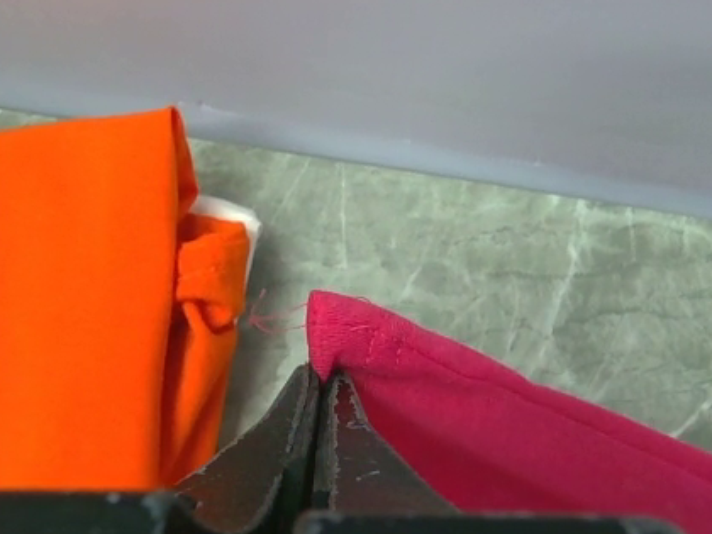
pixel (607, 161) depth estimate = 22.3 cm
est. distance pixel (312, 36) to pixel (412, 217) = 7.0 cm
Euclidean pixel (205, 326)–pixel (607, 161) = 14.1 cm
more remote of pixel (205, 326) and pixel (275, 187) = Pixel (275, 187)
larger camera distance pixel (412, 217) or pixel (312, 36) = Pixel (412, 217)
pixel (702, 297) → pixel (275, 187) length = 15.0 cm
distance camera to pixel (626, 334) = 21.5 cm
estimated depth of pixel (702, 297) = 21.7 cm
